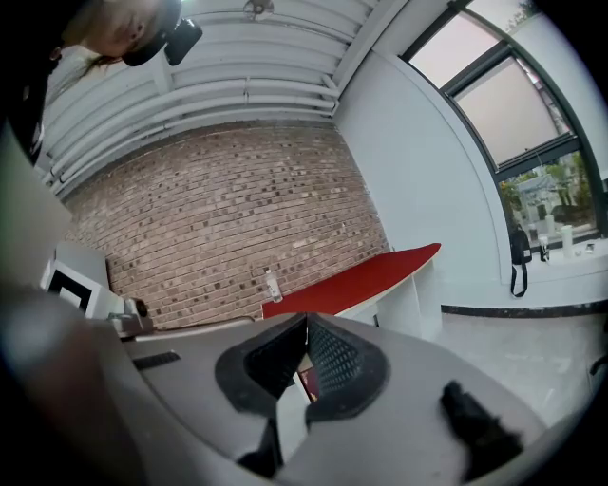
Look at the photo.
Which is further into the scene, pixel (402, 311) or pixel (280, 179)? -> Pixel (280, 179)
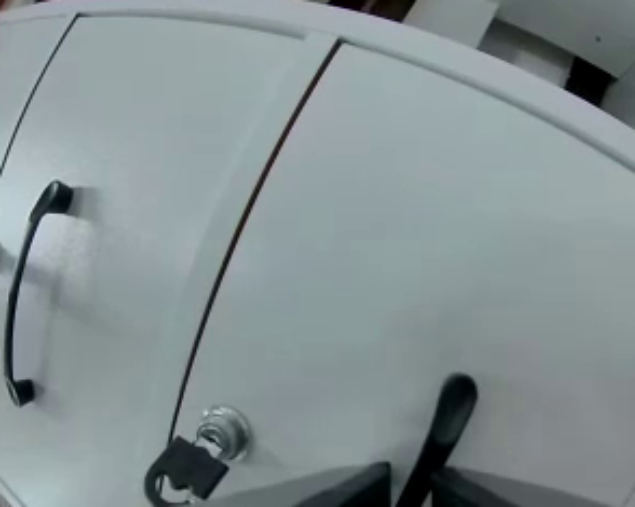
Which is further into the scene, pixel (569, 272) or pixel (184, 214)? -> Pixel (184, 214)
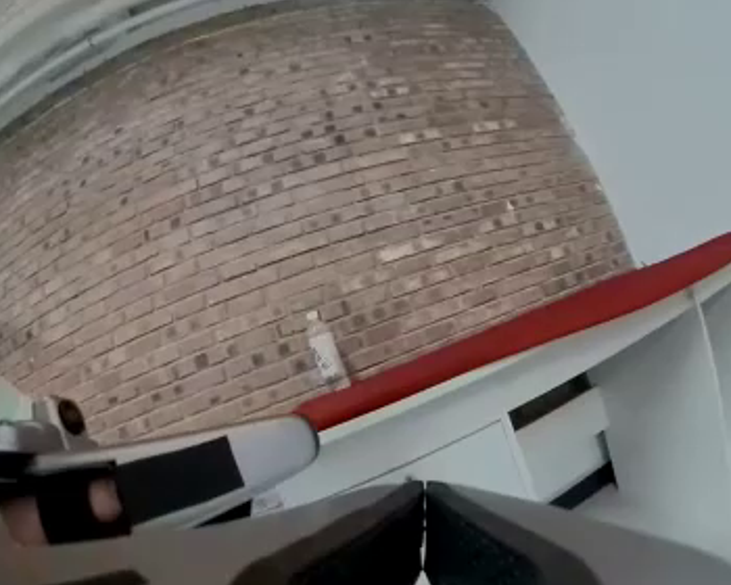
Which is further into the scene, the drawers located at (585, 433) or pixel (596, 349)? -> The drawers located at (585, 433)
